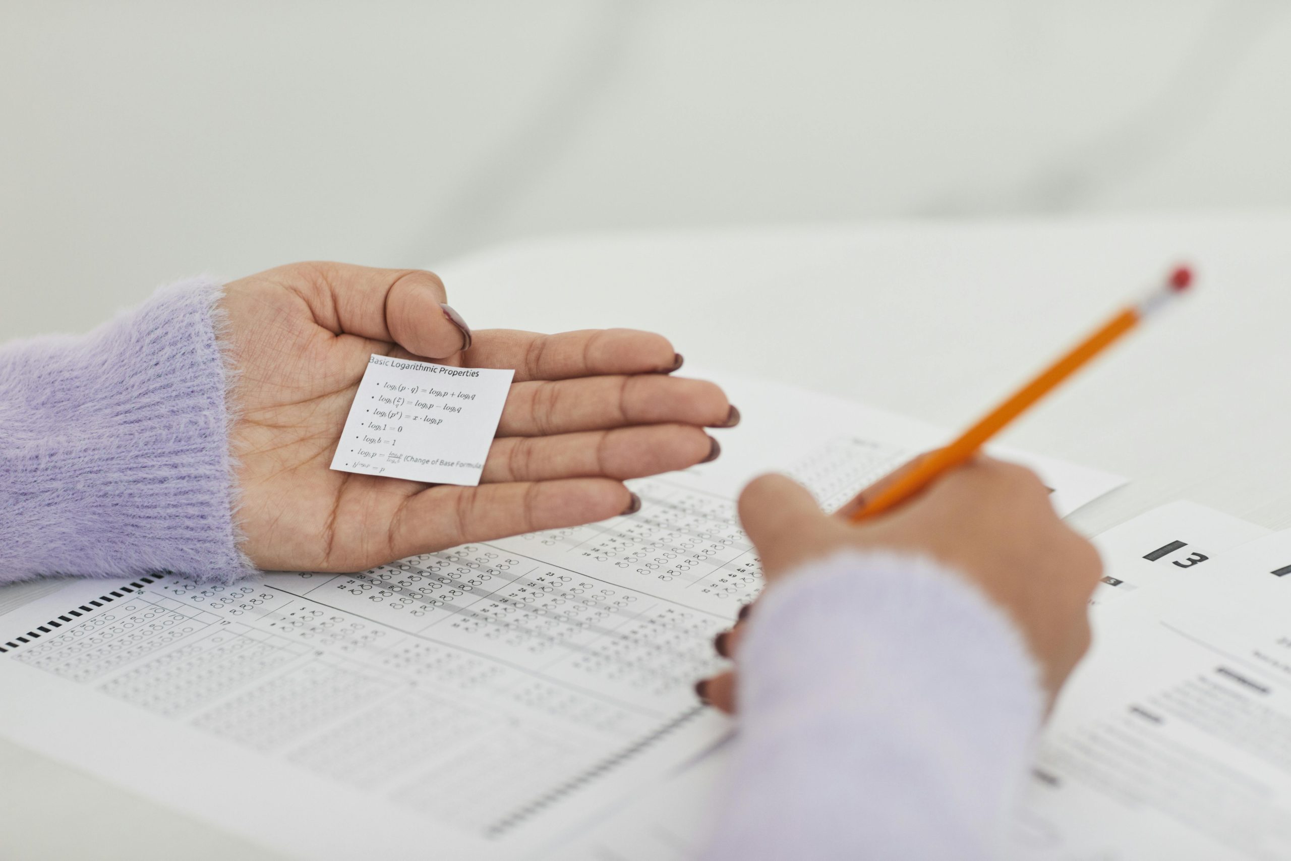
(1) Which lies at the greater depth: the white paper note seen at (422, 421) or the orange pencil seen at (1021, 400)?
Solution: The white paper note
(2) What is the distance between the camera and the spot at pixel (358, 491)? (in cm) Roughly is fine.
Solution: 65 cm
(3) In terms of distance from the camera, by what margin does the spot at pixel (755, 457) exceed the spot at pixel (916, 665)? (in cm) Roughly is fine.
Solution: 25 cm
